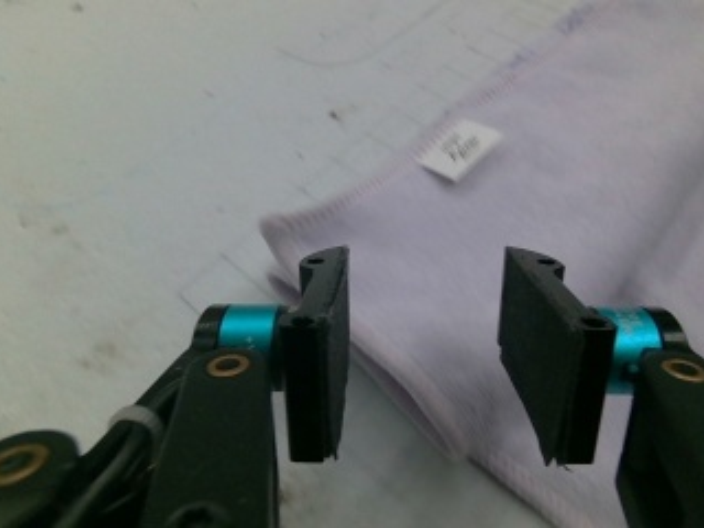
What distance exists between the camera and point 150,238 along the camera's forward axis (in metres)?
0.173

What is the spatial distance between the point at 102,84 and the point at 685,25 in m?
0.283

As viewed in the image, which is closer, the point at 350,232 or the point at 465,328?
the point at 465,328

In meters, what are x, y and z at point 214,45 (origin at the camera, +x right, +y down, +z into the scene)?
(-0.066, -0.106, 0.233)

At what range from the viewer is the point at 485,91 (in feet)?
0.694

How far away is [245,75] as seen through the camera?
0.722 feet

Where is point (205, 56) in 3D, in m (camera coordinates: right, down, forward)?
(-0.069, -0.098, 0.228)

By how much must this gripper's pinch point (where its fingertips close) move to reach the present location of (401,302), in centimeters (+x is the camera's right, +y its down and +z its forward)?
(-0.1, 0.6, 3.9)

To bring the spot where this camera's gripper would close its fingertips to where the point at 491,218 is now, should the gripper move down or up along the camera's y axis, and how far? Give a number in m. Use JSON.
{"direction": "up", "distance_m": 0.023}

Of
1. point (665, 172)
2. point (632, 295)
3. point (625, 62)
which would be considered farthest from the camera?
point (625, 62)

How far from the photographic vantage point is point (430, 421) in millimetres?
132

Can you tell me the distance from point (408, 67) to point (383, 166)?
66mm

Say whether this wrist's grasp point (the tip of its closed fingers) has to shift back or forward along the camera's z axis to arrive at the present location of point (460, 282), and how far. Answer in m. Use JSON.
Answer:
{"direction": "forward", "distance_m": 0.046}

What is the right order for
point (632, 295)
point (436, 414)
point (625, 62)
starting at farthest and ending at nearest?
point (625, 62) → point (632, 295) → point (436, 414)

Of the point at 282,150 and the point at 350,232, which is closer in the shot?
the point at 350,232

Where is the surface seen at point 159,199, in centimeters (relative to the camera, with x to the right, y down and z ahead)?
(-7.2, -2.4, 18.2)

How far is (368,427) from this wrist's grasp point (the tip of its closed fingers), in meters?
0.049

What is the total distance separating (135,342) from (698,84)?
25.4cm

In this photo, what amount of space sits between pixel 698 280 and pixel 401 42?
0.552 ft

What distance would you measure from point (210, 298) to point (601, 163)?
6.13 inches

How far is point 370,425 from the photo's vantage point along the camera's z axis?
13.6cm

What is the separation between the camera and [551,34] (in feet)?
0.771

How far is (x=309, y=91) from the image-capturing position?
0.703ft

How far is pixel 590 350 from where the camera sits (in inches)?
2.74

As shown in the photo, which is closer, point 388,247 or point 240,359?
point 240,359

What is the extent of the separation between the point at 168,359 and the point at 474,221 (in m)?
0.112

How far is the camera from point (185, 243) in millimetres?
171
